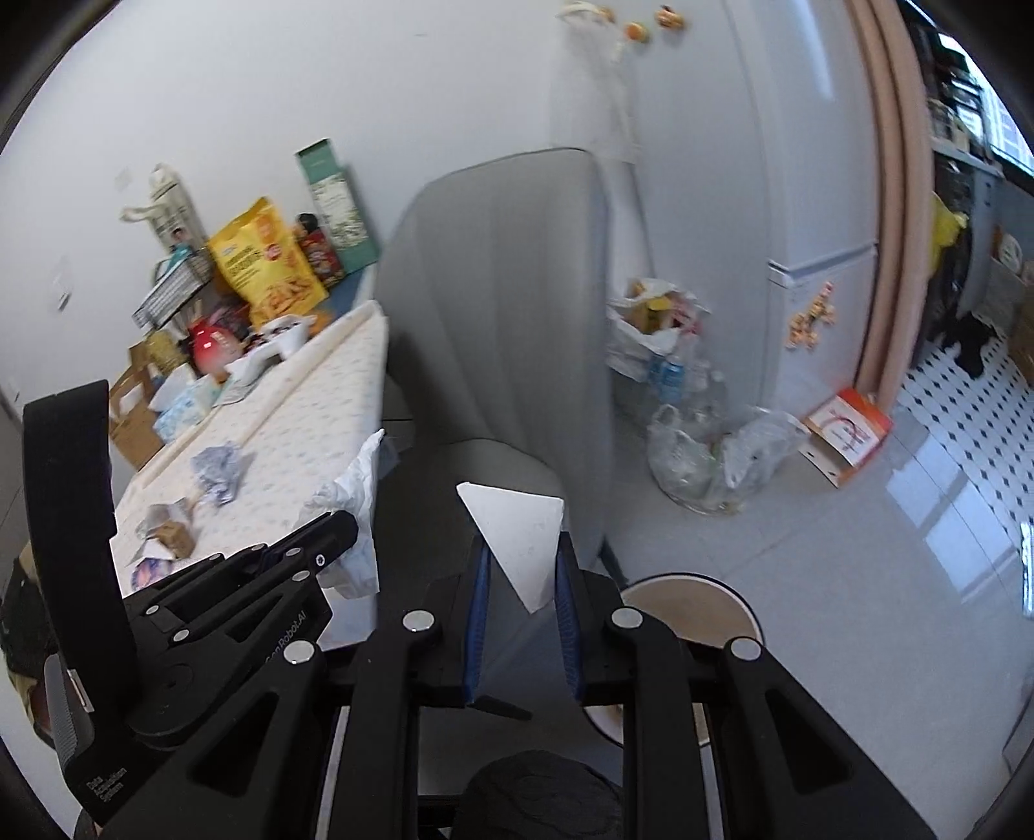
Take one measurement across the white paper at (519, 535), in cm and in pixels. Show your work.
True size: about 2.5 cm
Endpoints: (492, 551), (563, 510)
Size in pixels = sqrt((563 - 492)^2 + (551 - 510)^2) = 82 px
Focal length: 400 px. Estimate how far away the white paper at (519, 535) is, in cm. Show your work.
Depth = focal length * true size / size in pixels = 400 * 2.5 / 82 = 12.2 cm
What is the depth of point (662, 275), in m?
1.06
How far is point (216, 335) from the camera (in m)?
0.62
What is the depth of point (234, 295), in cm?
79.4
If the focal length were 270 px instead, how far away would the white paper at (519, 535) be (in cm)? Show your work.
Depth = focal length * true size / size in pixels = 270 * 2.5 / 82 = 8.2 cm
